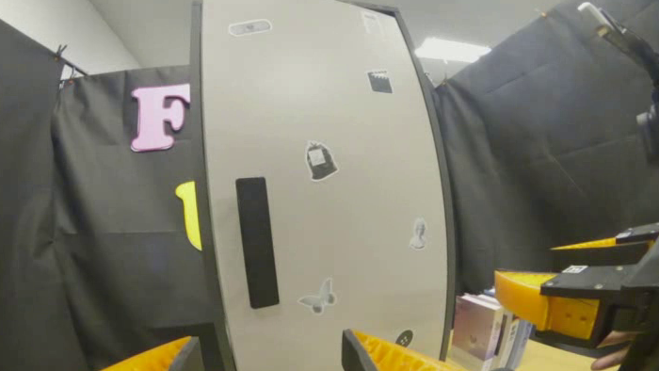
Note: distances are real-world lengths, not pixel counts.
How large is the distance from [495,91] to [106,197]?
1.64m

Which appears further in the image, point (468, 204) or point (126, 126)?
point (468, 204)

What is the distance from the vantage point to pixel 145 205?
2.654 ft

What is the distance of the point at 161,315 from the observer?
2.445 feet

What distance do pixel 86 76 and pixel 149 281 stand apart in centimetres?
89.1

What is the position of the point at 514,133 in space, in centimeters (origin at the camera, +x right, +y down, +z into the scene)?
(83.2, -24.9, 113.4)

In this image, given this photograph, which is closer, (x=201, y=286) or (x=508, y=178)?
(x=201, y=286)

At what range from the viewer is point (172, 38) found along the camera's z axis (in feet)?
6.49

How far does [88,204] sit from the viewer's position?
718mm

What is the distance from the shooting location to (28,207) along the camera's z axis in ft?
1.79

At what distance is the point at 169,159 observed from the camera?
879mm

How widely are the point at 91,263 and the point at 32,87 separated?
2.309ft

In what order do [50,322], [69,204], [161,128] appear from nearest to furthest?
[50,322]
[69,204]
[161,128]

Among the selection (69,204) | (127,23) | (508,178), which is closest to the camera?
(69,204)

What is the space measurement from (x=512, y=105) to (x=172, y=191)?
4.670 ft

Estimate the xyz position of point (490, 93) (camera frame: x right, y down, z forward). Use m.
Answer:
(0.788, -0.476, 1.225)

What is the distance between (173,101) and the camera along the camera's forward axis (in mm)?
919

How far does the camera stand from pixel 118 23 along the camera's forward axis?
1537 mm

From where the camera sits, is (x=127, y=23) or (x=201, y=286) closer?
(x=201, y=286)

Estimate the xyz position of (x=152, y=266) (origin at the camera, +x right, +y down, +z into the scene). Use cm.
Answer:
(-52.6, 28.7, 77.2)

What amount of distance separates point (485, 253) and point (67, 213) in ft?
4.97

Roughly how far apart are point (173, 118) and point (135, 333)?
846mm

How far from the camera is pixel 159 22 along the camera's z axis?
171.6cm
